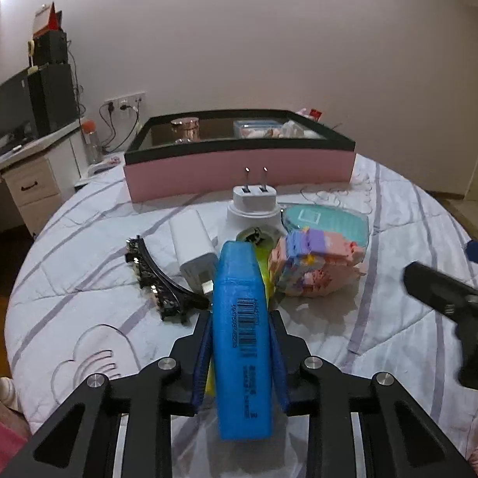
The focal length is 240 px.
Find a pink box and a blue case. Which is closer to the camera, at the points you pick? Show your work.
Pink box: at (204, 172), depth ~ 24.2 cm
Blue case: at (241, 344), depth ~ 9.5 cm
Comparison: 9.5 < 24.2
Closer to the camera: blue case
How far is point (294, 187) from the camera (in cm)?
26.4
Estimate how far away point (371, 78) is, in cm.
109.0
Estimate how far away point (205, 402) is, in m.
0.101
